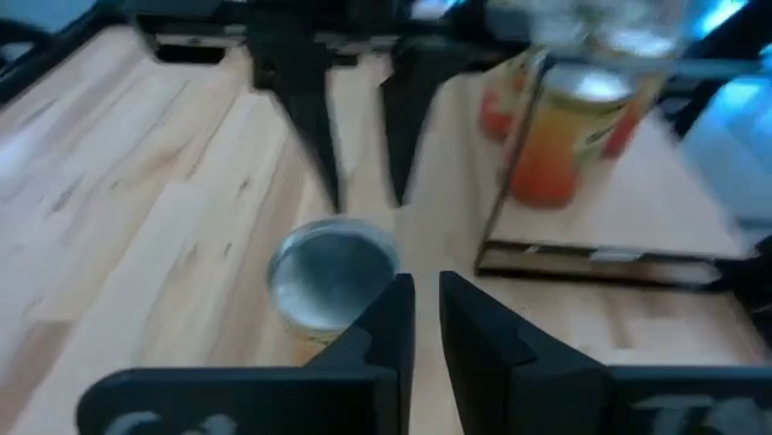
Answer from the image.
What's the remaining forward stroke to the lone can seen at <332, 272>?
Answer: 8.1cm
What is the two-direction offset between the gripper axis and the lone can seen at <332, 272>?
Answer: left 4.0cm, then down 3.7cm
